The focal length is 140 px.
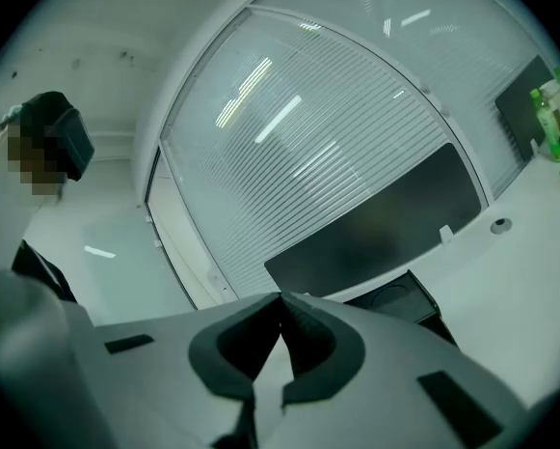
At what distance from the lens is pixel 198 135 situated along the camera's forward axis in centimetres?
73.0

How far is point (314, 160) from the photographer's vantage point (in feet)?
1.55

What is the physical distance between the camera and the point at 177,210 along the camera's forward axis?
1964mm

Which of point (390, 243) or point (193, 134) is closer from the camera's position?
point (390, 243)

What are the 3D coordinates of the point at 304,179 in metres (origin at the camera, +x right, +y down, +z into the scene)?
(0.087, -0.164, 0.507)

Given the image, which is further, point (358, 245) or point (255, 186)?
point (255, 186)

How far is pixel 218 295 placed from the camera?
1.83 meters

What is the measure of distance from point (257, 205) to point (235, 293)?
0.59 m

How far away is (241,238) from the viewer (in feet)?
2.34

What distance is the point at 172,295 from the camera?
48.74 inches

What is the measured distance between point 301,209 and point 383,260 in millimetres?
333

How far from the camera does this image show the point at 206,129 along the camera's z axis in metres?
0.69

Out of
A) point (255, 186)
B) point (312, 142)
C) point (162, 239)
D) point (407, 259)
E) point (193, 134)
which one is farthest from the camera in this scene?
point (162, 239)

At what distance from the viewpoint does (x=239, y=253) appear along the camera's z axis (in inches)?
29.27

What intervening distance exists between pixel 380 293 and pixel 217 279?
2.08m

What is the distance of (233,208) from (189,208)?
439 mm

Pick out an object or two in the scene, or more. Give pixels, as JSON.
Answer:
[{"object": "box", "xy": [408, 305]}]

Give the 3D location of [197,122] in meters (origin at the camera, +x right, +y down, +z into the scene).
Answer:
(-0.513, -0.630, 0.715)
